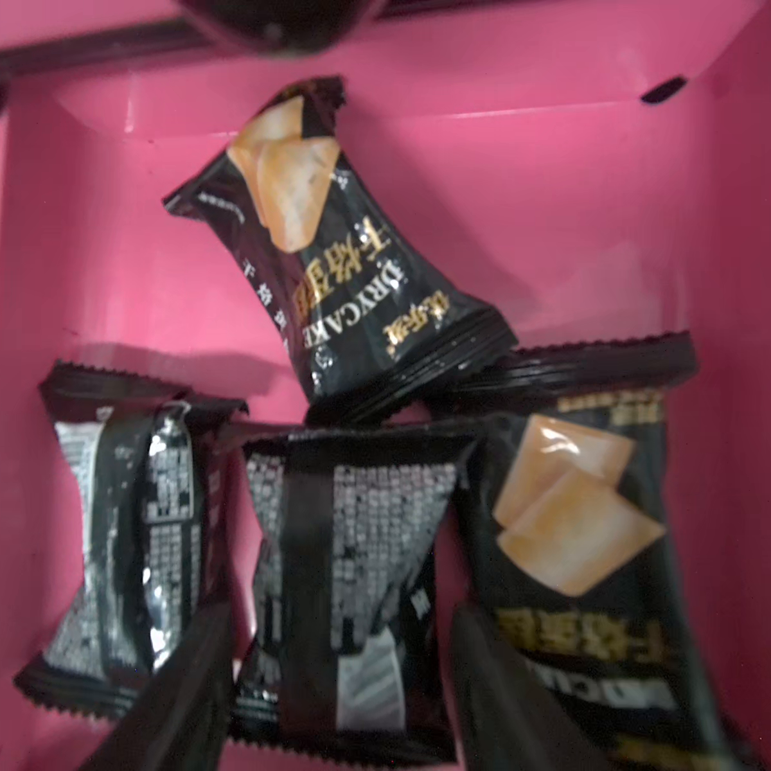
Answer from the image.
Operator: To line the end black packet at (575, 587) up vertically with the black cookie packet at (378, 327) in the picture, must the end black packet at (575, 587) slide to the left?
Robot: yes
Operator: Which is nearer the right edge of the frame, the end black packet at (575, 587) or the black cookie packet at (378, 327)?
Robot: the end black packet
Operator: Cutting away the image from the top down, is the black cookie packet at (378, 327) gone before the end black packet at (575, 587)?
Robot: yes
